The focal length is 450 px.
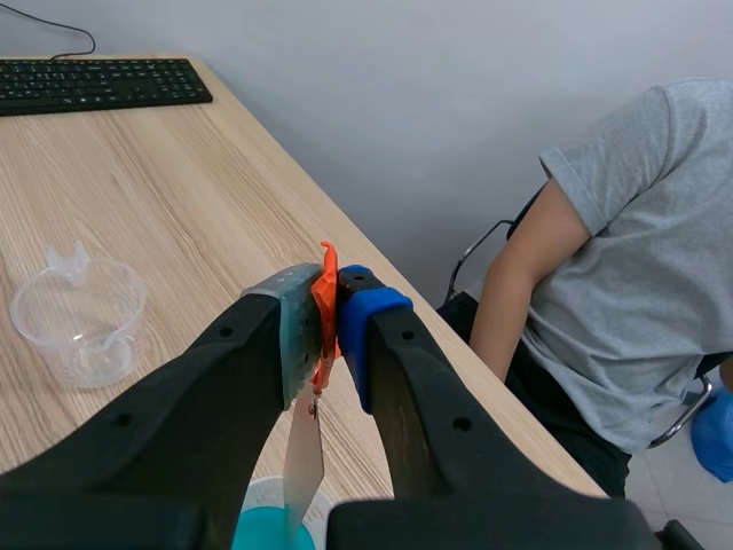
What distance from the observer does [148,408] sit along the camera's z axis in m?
0.065

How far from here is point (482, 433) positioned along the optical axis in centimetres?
6.4

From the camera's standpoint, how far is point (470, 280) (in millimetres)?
1116

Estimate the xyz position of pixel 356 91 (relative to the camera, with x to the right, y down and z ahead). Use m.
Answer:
(-0.032, -0.346, 0.855)

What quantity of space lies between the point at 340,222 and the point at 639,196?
16.76 inches

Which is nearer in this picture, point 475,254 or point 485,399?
point 485,399

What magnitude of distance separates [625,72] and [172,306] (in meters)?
0.845

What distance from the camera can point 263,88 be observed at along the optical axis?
2.820 feet

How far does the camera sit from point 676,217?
23.84 inches

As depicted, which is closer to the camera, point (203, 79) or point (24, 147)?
point (24, 147)

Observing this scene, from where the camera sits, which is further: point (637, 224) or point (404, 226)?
point (404, 226)

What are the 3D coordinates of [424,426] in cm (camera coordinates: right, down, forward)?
(0.7, 2.3, 6.6)

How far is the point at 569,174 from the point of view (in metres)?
0.650

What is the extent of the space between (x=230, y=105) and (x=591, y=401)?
769 mm

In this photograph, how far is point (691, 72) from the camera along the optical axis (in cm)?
79.6

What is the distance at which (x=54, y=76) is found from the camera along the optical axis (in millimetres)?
638

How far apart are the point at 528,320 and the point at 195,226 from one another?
54.7 centimetres

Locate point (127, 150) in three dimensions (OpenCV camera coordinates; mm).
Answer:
(-337, -167, 610)

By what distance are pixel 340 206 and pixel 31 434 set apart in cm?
77.5

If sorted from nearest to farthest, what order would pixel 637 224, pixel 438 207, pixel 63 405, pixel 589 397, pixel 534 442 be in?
1. pixel 63 405
2. pixel 534 442
3. pixel 637 224
4. pixel 589 397
5. pixel 438 207

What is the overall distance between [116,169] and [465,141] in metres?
0.638

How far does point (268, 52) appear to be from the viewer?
31.98 inches

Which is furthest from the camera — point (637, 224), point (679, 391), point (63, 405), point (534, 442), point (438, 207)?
point (438, 207)
